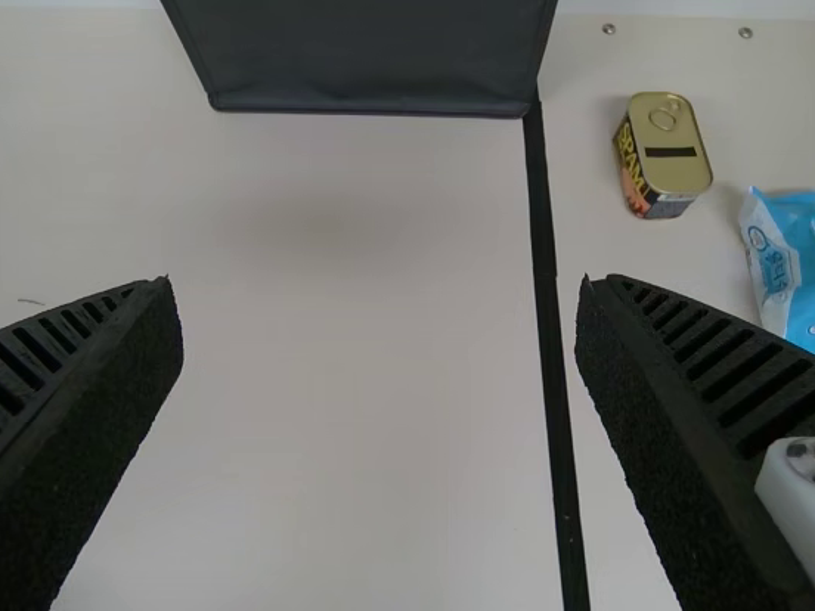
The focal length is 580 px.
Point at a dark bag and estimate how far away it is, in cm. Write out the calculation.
Location: (362, 36)
Opposite edges: (166, 11), (554, 11)
Apparent size = 554 - 166 = 388 px
Actual size ≈ 29.7 cm
Depth = focal length · actual size / apparent size = 580 · 29.7 / 388 = 44.4 cm
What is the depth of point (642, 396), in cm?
8.5
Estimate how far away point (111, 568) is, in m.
0.380
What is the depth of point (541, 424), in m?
0.424
